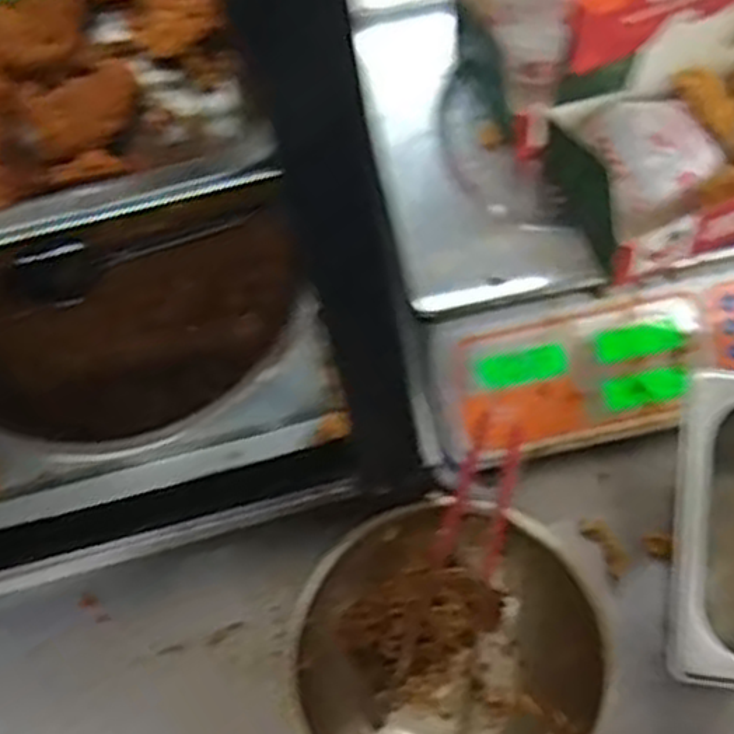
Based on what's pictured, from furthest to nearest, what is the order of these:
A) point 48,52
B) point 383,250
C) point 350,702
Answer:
point 350,702
point 48,52
point 383,250

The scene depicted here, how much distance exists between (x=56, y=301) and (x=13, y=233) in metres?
0.099

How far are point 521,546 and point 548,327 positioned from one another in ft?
0.483

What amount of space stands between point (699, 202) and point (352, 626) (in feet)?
1.155

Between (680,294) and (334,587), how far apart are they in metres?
0.293

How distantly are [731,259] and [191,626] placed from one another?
0.441 meters

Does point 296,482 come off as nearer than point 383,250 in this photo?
No

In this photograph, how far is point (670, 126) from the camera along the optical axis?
0.624 metres

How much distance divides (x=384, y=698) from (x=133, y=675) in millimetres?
175

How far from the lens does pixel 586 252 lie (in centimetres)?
65.5

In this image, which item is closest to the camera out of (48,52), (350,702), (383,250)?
(383,250)

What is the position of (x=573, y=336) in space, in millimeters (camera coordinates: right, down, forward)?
(136, -19, 660)

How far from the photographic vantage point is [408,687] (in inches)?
26.17

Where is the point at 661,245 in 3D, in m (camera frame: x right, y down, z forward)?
(0.180, -0.073, 0.610)

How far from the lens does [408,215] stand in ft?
2.213

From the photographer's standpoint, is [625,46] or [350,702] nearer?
[625,46]

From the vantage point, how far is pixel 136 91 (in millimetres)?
563

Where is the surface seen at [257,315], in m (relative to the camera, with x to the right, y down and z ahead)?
(-0.063, -0.029, 0.601)

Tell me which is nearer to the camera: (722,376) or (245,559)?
(722,376)

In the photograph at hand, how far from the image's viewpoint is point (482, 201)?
0.681 m

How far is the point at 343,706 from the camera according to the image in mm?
641

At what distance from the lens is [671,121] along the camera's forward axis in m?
0.624

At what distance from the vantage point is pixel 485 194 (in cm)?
68.4
